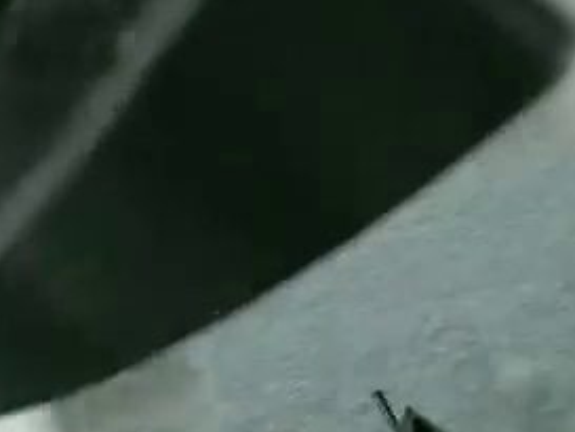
The distance between the camera and pixel (346, 287) comes out to 62 cm.
The image puts pixel (523, 331) at a depth of 51 cm.
Along the optical axis, pixel (397, 249) is offset behind pixel (502, 315) by 12 cm.
The depth of pixel (384, 382) is 50 cm.
From where the picture was taken, pixel (517, 363) is about 48 cm away.
The distance from the camera to pixel (401, 327) is 55 cm.
The Euclidean distance from pixel (502, 315) to pixel (346, 287) measures 12 cm.
